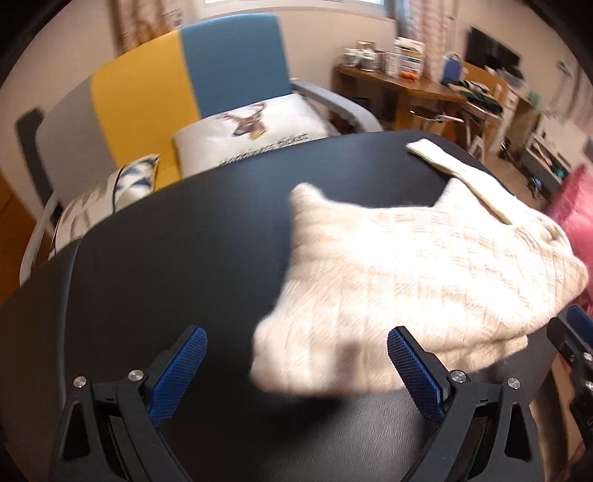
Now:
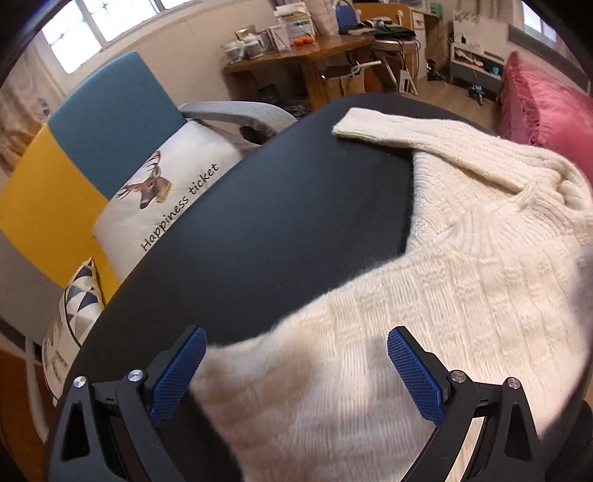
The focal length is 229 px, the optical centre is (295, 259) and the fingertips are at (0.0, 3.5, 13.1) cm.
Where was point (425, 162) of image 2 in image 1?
[455, 184]
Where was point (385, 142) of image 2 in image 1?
[436, 165]
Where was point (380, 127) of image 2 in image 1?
[438, 156]
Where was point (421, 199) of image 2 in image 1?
[440, 202]
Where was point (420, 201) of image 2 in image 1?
[439, 203]
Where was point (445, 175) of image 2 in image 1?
[465, 196]
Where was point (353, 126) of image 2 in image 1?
[420, 148]
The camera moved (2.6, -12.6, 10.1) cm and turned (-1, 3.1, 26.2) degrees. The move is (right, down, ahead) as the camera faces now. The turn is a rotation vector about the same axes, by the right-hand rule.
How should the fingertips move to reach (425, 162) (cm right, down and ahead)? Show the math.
In image 1: (455, 184)
Lens distortion: too large to triangulate
Estimated depth ≈ 19.6 cm
Right of the camera ≈ 13.6 cm
Down from the camera ≈ -10.1 cm
From the fingertips = (right, down, depth) − fingertips = (13.6, -10.1, 19.6) − (0.0, 3.5, 13.1) = (13.6, -13.6, 6.5) cm
Is that point where the fingertips would close? no
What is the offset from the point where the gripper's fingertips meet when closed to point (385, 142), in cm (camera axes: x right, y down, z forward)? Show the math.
In image 1: (436, 165)
Lens distortion: too large to triangulate
Estimated depth ≈ 24.1 cm
Right of the camera ≈ 11.1 cm
Down from the camera ≈ -14.5 cm
From the fingertips = (right, down, depth) − fingertips = (11.1, -14.5, 24.1) − (0.0, 3.5, 13.1) = (11.1, -18.0, 11.0) cm
Is that point where the fingertips would close? no
